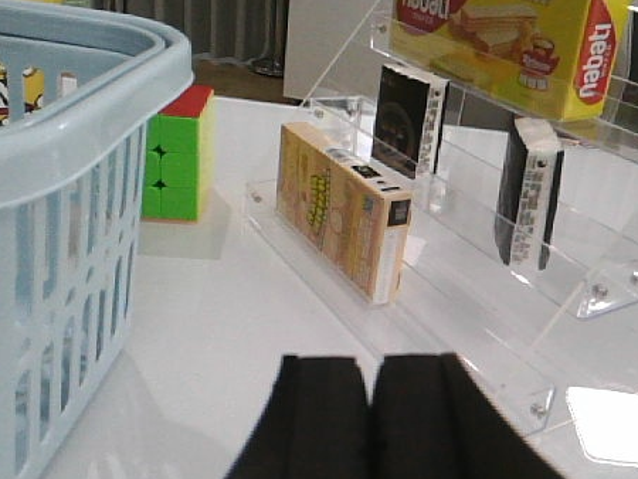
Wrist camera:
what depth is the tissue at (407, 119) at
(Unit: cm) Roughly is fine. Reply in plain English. The tissue at (407, 119) has a depth from the camera of 50 centimetres.
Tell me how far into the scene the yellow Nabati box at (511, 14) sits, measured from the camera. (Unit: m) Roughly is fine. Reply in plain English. From the lens, the yellow Nabati box at (511, 14) is about 0.44 metres away.
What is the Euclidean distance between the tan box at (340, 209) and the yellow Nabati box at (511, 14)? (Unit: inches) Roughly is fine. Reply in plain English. The 3D distance between the tan box at (340, 209) and the yellow Nabati box at (511, 14) comes to 7 inches.
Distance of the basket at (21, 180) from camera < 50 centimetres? Yes
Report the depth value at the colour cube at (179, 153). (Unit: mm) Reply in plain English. From the lens, the colour cube at (179, 153) is about 549 millimetres away.
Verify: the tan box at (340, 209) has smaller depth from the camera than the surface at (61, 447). No
